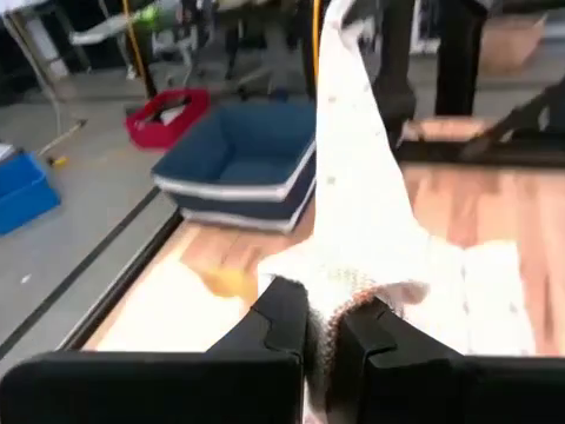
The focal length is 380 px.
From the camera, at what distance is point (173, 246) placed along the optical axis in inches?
28.77

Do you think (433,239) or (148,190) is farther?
(148,190)

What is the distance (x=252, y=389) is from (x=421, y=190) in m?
0.733

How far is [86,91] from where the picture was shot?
4306mm

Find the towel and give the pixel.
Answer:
(359, 201)

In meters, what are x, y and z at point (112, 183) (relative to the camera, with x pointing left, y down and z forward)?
(1.183, -0.200, 2.580)

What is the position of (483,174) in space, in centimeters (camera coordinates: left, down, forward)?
(-36.7, -6.8, 71.7)

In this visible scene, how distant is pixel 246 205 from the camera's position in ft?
2.176

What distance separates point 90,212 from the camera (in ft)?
7.718

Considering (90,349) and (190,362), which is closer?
(190,362)

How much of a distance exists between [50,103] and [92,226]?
290.4 cm

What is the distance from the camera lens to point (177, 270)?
537mm

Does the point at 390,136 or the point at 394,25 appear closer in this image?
the point at 394,25

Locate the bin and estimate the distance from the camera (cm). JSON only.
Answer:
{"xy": [239, 159], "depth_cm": 92.6}

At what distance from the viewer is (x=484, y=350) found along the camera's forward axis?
0.467 m

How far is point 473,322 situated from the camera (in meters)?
0.497

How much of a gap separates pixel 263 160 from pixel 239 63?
256.1cm

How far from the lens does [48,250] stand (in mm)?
2118

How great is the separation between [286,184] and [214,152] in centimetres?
30.9
